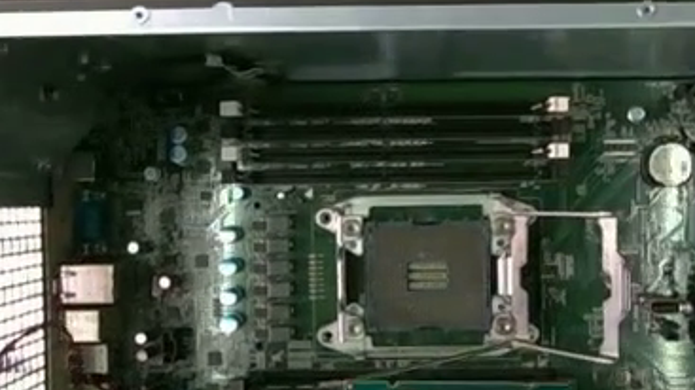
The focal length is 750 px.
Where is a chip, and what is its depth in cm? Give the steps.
Position in the image: (427, 267)
Edge pixels: (366, 276), (489, 276)
Size in the image = 489 − 366 = 123 px
True size ≈ 5.7 cm
Distance from the camera = focal length × true size ÷ size in the image = 750 × 5.7 ÷ 123 = 34.8 cm
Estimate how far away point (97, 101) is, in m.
0.309
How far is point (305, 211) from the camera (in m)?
0.351
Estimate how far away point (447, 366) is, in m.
0.350
